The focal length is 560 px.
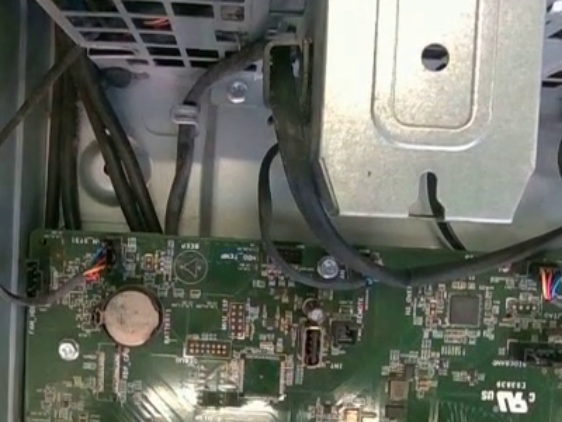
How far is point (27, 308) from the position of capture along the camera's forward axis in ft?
0.653

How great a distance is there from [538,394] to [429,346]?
46mm

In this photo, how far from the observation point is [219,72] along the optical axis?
19.7cm

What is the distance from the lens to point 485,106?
5.00 inches

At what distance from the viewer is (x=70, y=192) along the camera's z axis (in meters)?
0.214

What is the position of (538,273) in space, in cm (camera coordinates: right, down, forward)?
(8.8, 2.2, 19.5)

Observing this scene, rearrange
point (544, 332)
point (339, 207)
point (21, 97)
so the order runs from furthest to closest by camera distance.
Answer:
point (544, 332), point (21, 97), point (339, 207)

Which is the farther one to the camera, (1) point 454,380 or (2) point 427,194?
(1) point 454,380

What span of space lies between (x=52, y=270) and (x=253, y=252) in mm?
74

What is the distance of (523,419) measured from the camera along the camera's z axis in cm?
21.1

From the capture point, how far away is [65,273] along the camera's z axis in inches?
7.85

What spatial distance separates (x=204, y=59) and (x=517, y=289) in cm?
14.2

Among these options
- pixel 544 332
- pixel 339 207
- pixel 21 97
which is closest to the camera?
pixel 339 207

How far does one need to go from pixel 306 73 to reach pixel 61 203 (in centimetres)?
12.2

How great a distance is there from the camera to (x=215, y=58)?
0.646 ft

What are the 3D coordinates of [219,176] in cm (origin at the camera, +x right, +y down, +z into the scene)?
(-2.4, -1.3, 21.9)

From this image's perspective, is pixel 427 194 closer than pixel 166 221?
Yes

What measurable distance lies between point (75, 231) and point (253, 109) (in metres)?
0.082

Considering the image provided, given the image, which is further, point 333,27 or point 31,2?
point 31,2

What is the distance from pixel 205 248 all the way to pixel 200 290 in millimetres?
16

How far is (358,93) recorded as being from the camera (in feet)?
0.410

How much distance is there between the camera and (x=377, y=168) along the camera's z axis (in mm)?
125

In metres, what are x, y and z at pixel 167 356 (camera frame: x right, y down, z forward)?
(-0.042, 0.054, 0.202)
